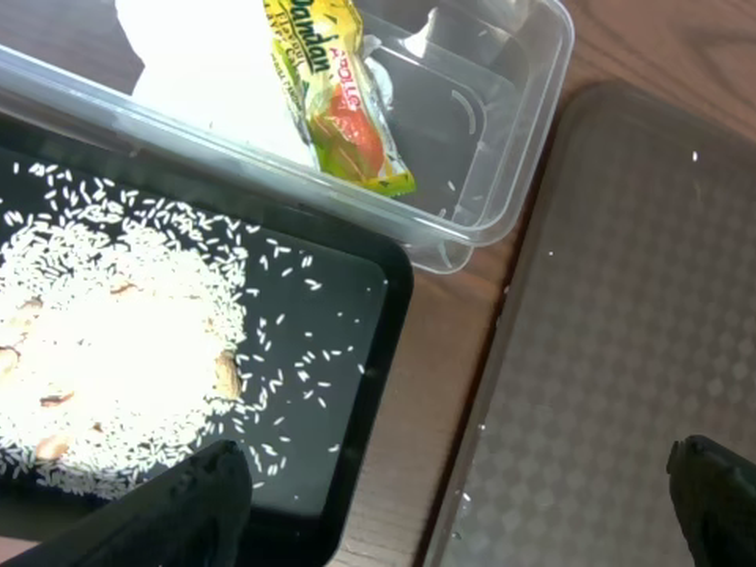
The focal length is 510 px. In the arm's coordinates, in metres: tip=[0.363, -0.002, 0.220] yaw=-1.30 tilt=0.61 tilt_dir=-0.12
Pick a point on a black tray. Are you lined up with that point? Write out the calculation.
Black tray: at (2, 506)
Spot straight below the gripper: (358, 374)
Gap right in the image: about -0.179 m
Gap up in the image: about -0.066 m
Image right, in the arm's axes = (cos(yaw), sin(yaw)) = (cos(-1.30), sin(-1.30)) = (0.267, -0.964)
Image up, in the arm's axes = (-sin(yaw), cos(yaw)) = (0.964, 0.267)
Move = gap right * image right + gap up * image up = -0.179 * (0.267, -0.964) + (-0.066) * (0.964, 0.267) = (-0.111, 0.155) m
Goal = tip + move = (0.363, -0.002) + (-0.111, 0.155) = (0.252, 0.153) m
Length of the move = sqrt((-0.111)^2 + 0.155^2) = 0.191 m
Lined up (within 0.02 m)? 0.191 >= 0.02, so no
